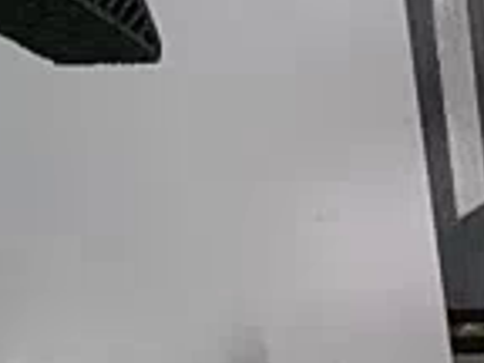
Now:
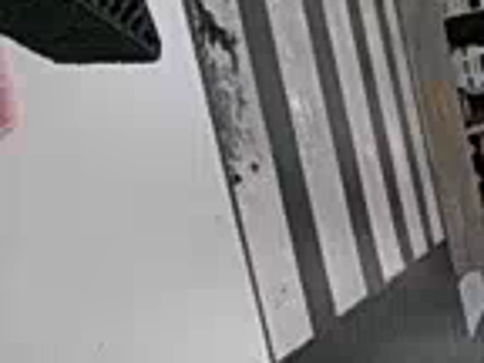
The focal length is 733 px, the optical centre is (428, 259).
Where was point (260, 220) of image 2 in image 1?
[394, 112]
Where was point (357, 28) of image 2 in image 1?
out of view
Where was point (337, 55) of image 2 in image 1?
out of view
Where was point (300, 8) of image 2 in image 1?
out of view
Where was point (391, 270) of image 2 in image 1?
out of view
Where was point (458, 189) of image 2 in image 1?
out of view
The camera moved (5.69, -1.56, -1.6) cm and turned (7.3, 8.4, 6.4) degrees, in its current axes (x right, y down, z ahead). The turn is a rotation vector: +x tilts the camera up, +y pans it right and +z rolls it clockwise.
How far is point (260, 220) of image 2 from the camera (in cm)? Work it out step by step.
Same point in image 1: (394, 112)
Lens distortion: small
Without the rotation = (394, 112) rotated by (-7.3, -8.4, -6.4) degrees = (275, 216)
Disparity in x = 275 − 260 = 15 px
Pixels from centre = 275 − 428 = -153 px
Depth = (focal length × move right − pixels from centre × move ahead) ÷ disparity = (733 × 5.69 − (-153) × (-1.6)) ÷ 15 = (4170.77 − 244.8) ÷ 15 = 3925.97 ÷ 15 = 261.7 cm
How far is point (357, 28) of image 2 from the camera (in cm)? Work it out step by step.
Same point in image 1: out of view, so can't triangulate
Depth by eye ≈ 460.7 cm
